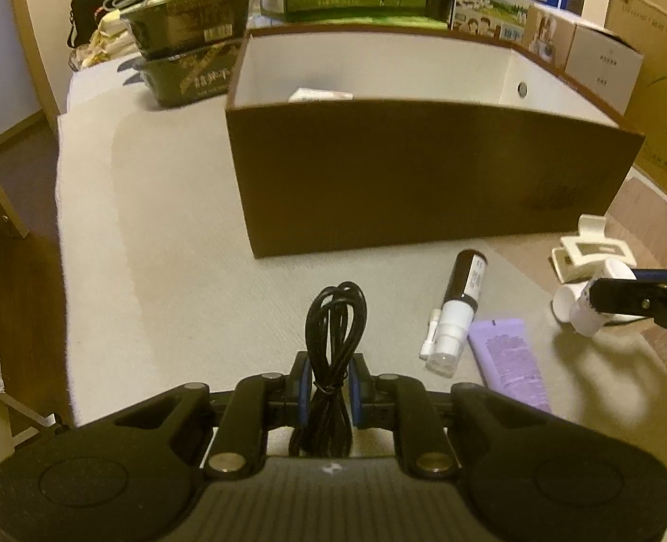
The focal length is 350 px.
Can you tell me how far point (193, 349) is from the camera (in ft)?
0.692

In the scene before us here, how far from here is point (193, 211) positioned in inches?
11.56

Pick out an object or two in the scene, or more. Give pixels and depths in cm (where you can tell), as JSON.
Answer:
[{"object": "brown box", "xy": [427, 182], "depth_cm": 22.3}, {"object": "coiled black cable", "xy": [334, 334]}]

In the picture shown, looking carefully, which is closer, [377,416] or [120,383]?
[377,416]

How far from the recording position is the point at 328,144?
191mm

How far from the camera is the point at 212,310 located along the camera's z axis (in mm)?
230

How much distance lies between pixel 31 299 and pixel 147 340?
977 millimetres

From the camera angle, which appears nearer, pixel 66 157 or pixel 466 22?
pixel 66 157

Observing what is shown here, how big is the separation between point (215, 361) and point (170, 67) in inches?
16.47

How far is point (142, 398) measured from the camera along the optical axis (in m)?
0.188

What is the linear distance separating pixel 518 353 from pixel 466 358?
3.5 centimetres

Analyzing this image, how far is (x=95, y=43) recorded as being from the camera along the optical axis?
695 mm

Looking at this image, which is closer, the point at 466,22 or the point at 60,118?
the point at 60,118

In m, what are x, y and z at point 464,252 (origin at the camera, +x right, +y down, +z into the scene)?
(0.093, -0.013, 0.240)

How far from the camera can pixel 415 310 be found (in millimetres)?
232

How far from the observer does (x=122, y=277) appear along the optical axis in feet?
0.811

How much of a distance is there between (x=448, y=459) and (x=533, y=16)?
1.832ft

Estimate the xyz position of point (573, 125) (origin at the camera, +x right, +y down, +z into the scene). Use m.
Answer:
(0.170, -0.103, 0.194)
